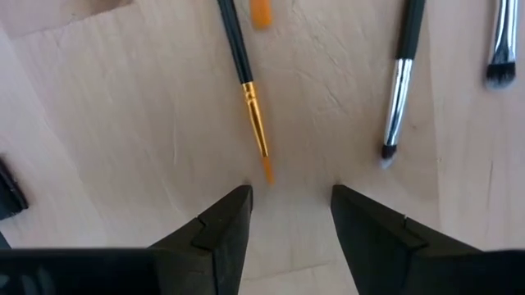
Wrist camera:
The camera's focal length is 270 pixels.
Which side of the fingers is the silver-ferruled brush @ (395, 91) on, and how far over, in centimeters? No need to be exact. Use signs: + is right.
3

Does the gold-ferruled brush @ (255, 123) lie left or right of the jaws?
left

